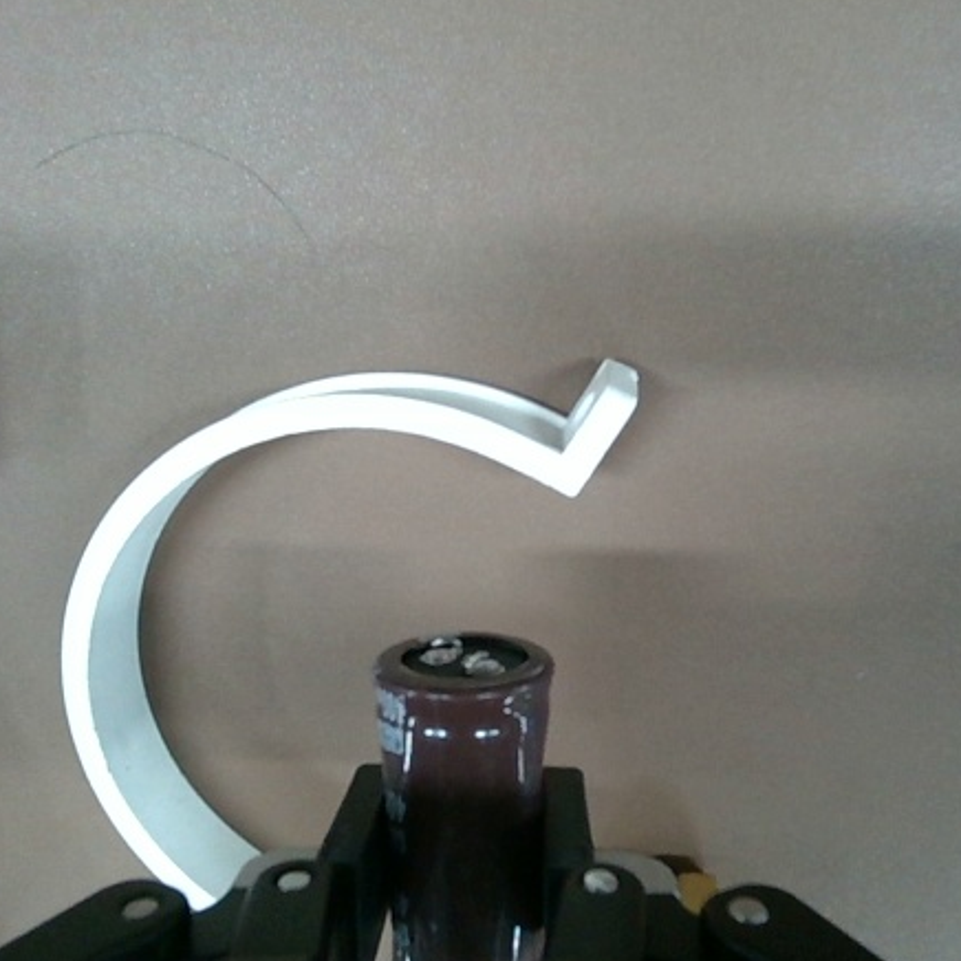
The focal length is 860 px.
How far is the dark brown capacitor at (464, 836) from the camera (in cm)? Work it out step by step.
Physical size ≈ 2.4 cm
Edges: (391, 836), (541, 836)
Apparent size = 541 - 391 = 150 px
Depth = focal length · physical size / apparent size = 860 · 2.4 / 150 = 13.8 cm
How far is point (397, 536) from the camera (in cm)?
21.5
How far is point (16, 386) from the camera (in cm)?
20.9
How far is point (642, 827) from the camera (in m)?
0.238
